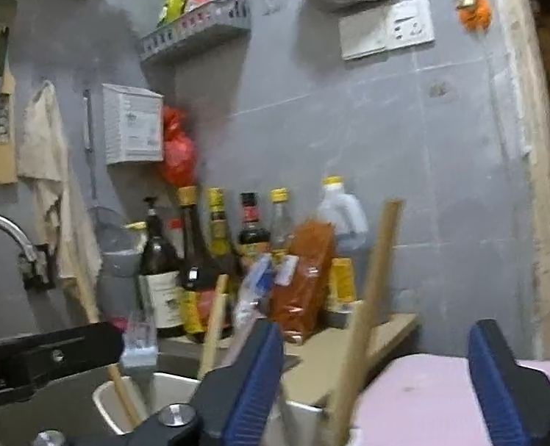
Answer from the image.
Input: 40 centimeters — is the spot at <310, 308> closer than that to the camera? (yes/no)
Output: no
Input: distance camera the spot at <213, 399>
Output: 9.2 centimeters
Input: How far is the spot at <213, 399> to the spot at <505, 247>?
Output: 68.4 centimeters
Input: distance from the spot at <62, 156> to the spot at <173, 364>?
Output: 41.4 centimeters
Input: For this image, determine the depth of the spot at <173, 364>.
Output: 73.8 centimeters
